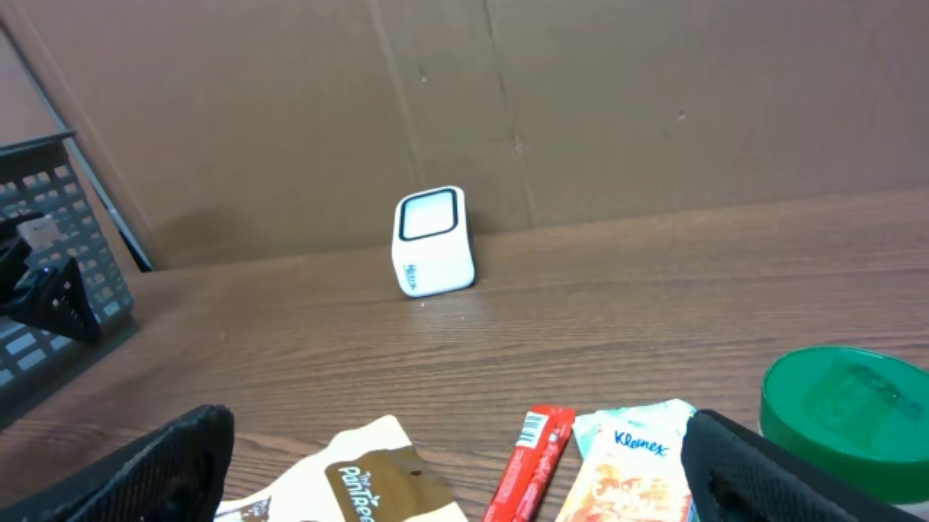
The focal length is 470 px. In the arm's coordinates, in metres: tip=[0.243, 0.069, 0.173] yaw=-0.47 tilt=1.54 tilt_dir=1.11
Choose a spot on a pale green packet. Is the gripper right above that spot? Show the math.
Pale green packet: at (665, 415)
Where the gripper would land: below the picture
Gap right in the picture ~ 0.079 m
Gap up in the picture ~ 0.127 m
Picture right, in the arm's axes = (cos(yaw), sin(yaw)) = (cos(-0.47), sin(-0.47)) = (0.892, -0.453)
Picture up, in the arm's axes = (-sin(yaw), cos(yaw)) = (0.453, 0.892)
Move = gap right * picture right + gap up * picture up = 0.079 * (0.892, -0.453) + 0.127 * (0.453, 0.892) = (0.128, 0.077) m
Target = tip + move = (0.243, 0.069) + (0.128, 0.077) = (0.371, 0.146) m
Distance to move = sqrt(0.128**2 + 0.077**2) = 0.149 m
Lined up (within 0.02 m)? 0.149 >= 0.02, so no
